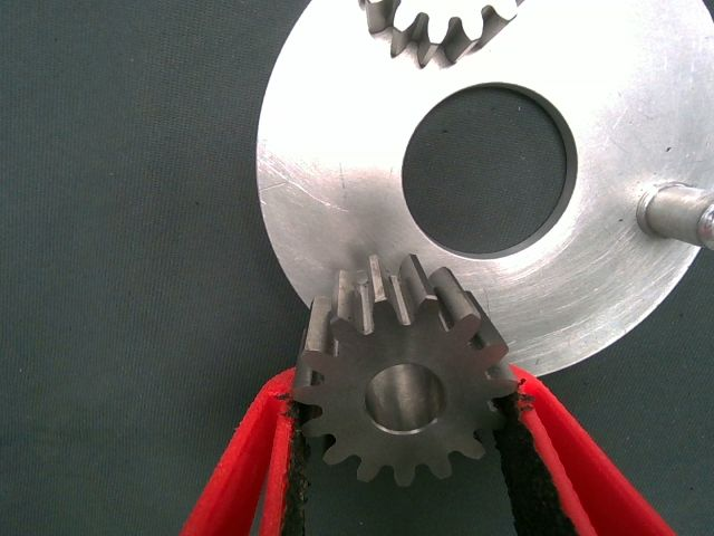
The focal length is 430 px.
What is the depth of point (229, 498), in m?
0.064
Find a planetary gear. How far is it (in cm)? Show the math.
Position in the image: (397, 345)
Edge pixels: (307, 330), (499, 417)
Size in the image = sqrt((499 - 307)^2 + (417 - 330)^2) = 211 px
Physical size: about 4.0 cm
Distance = focal length * physical size / size in the image = 430 * 4.0 / 211 = 8.2 cm
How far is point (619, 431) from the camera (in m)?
0.139
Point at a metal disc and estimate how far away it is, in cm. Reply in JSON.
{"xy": [620, 72], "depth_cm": 10.5}
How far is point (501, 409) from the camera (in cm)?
8.3
